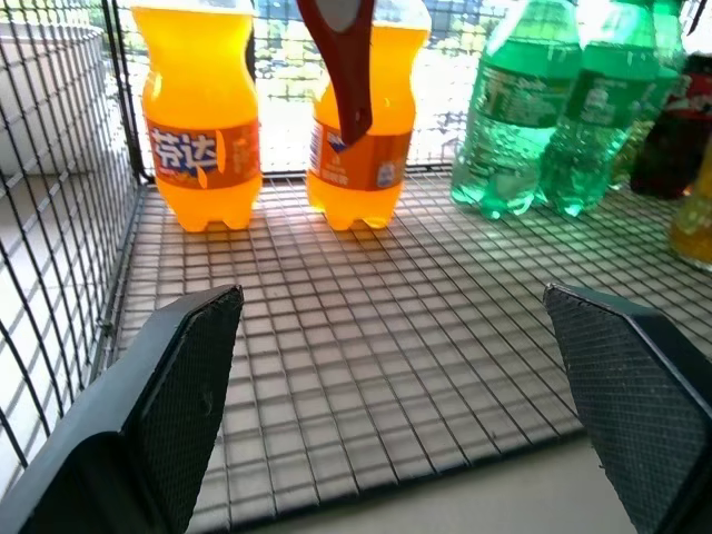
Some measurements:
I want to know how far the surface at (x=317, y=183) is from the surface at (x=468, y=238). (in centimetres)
That's roughly 14.0 centimeters.

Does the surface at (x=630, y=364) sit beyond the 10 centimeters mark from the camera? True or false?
False

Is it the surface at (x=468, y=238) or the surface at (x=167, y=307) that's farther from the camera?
My answer is the surface at (x=468, y=238).

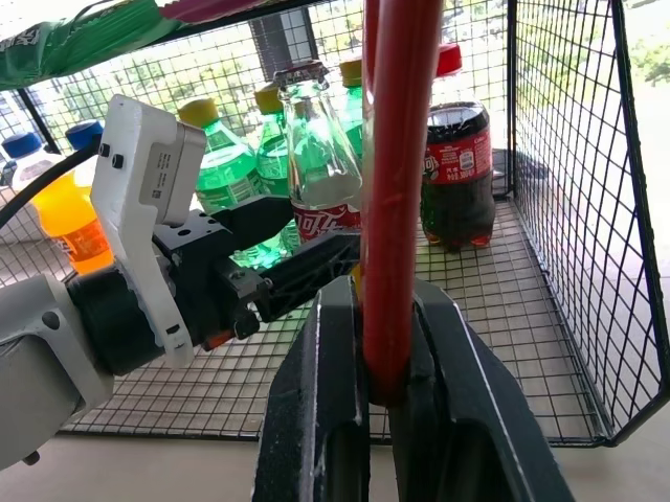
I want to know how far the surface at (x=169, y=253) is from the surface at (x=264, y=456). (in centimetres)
That's roughly 13.2 centimeters.

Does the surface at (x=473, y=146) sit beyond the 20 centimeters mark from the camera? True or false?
True

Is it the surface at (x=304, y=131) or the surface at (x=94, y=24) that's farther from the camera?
My answer is the surface at (x=304, y=131).

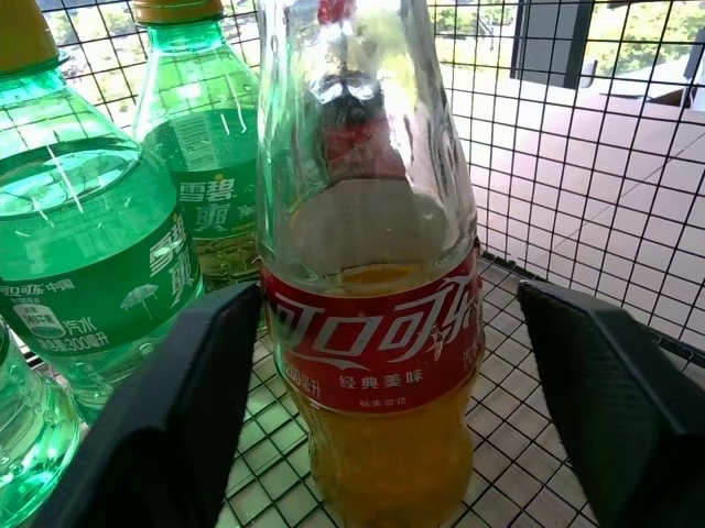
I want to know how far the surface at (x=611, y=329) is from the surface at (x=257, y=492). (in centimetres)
That's roughly 14.5 centimeters.

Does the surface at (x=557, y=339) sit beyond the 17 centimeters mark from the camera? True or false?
False

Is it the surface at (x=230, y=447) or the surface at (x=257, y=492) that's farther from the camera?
My answer is the surface at (x=257, y=492).

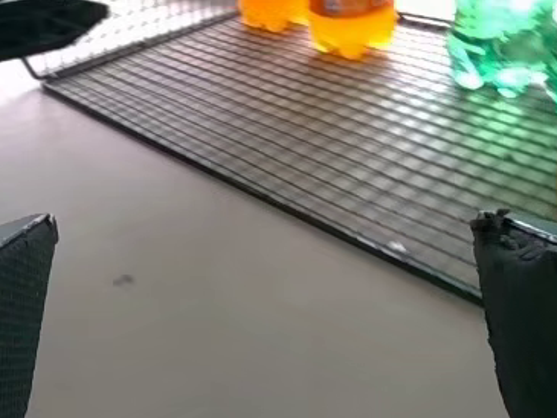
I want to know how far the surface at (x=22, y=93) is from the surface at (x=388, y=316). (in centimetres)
That's roughly 30.4 centimeters.

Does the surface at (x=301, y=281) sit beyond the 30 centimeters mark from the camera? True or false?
False

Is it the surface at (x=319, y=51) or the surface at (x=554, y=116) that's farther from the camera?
My answer is the surface at (x=319, y=51).

